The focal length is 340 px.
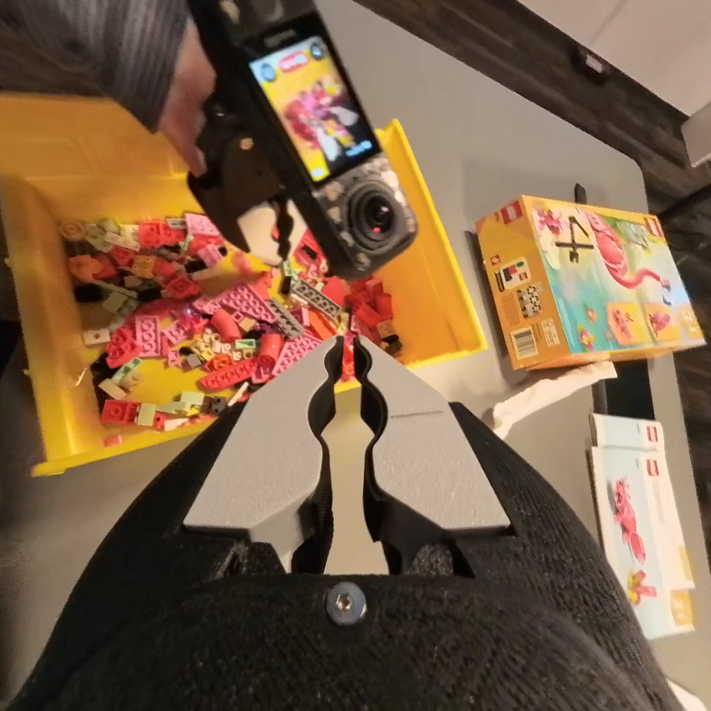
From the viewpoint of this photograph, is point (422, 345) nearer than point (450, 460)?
No

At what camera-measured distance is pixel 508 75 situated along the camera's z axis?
76.82 inches

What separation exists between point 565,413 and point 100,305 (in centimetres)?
49.1

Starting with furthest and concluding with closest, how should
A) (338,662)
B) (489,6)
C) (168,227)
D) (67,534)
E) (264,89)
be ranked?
(489,6) → (168,227) → (67,534) → (264,89) → (338,662)

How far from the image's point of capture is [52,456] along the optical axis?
18.8 cm

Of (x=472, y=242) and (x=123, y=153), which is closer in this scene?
(x=123, y=153)

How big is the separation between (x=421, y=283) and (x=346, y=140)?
0.18 m

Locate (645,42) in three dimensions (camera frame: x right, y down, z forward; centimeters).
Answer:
(181.8, -195.4, 223.0)

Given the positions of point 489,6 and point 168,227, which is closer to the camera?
point 168,227

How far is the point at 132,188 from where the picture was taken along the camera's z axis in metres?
0.27

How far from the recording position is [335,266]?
15.6 centimetres

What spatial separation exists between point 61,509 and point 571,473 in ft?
1.57

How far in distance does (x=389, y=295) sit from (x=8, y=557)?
0.35 m

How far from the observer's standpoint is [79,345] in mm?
240

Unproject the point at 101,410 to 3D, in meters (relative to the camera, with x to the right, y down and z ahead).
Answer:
(-0.186, 0.041, 0.243)

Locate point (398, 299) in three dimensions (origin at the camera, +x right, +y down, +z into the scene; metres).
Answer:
(0.043, -0.054, 0.336)

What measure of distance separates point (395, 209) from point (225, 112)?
0.270ft

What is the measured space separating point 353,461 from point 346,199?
227mm

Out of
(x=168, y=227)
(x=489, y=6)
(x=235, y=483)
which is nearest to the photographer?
(x=235, y=483)

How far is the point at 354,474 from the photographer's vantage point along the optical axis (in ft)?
0.98

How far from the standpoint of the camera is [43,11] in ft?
0.48

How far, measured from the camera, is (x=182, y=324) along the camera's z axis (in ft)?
0.91

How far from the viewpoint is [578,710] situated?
39 millimetres
